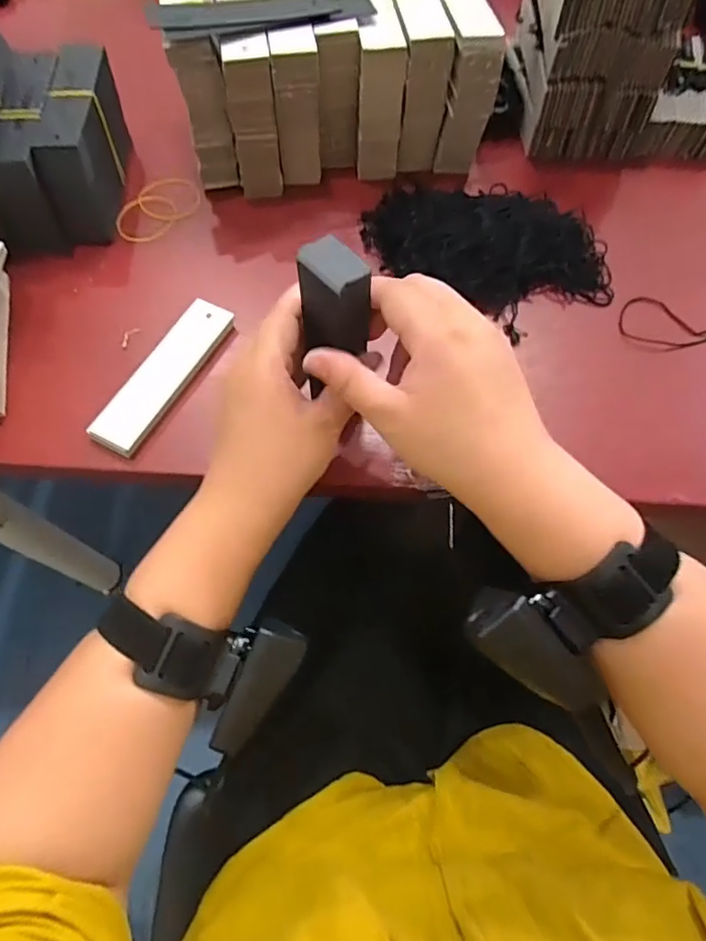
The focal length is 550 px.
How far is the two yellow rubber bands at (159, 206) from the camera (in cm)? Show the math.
Opposite edges: (118, 235), (195, 182)
Physical span ≈ 7.9 cm
Span in pixels = √((195 - 118)² + (235 - 182)²) = 93 px
Distance from the camera = focal length × physical span / span in pixels = 550 × 7.9 / 93 = 46.7 cm
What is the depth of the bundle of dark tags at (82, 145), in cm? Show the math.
Opposite edges: (82, 44), (82, 245)
Physical span ≈ 15.9 cm
Span in pixels = 245 - 44 = 201 px
Distance from the camera = focal length × physical span / span in pixels = 550 × 15.9 / 201 = 43.5 cm
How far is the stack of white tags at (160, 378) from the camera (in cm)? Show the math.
Opposite edges: (219, 306), (105, 447)
Physical span ≈ 12.4 cm
Span in pixels = √((219 - 105)² + (447 - 306)²) = 181 px
Distance from the camera = focal length × physical span / span in pixels = 550 × 12.4 / 181 = 37.7 cm
